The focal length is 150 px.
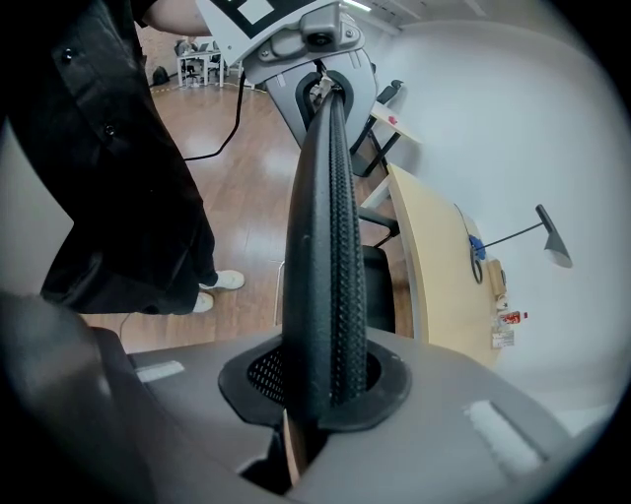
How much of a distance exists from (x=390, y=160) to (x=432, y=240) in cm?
212.1

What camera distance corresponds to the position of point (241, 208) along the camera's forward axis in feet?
3.483

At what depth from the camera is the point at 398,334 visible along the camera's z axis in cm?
114.6

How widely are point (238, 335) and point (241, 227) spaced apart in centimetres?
72.7

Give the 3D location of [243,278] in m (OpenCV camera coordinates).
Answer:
(-0.478, 0.192, 0.872)

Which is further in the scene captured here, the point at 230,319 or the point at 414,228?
the point at 230,319

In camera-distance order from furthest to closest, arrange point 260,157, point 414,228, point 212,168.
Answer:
point 260,157 > point 212,168 > point 414,228

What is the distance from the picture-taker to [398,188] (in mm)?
523

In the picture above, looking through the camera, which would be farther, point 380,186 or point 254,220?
point 254,220

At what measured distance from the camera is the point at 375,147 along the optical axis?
2.296 metres

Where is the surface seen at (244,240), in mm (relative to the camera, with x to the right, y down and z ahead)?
(-528, -51, 988)

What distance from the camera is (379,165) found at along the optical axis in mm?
2059

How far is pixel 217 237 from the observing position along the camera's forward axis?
36.38 inches

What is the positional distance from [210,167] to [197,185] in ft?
0.758

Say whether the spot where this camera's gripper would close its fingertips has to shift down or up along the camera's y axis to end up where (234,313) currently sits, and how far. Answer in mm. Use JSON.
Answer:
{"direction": "down", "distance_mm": 353}

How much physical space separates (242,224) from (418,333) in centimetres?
116.5

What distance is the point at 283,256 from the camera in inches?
41.35

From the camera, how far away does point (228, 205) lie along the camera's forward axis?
40.58 inches

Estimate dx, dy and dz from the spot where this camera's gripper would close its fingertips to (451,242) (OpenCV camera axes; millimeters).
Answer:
(596, -76, 427)

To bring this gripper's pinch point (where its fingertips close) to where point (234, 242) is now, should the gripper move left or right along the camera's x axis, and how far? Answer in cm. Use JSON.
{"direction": "left", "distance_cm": 58.2}

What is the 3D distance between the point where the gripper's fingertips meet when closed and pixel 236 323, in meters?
0.937

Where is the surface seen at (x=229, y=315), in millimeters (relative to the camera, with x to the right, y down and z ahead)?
(-549, 416, 787)

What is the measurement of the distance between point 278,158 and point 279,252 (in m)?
1.028

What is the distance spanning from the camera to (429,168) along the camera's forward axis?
53.24 inches

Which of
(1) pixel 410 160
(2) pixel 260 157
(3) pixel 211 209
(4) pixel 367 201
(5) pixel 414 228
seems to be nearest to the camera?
(5) pixel 414 228

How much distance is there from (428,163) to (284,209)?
1696 mm

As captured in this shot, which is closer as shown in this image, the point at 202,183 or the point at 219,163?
the point at 202,183
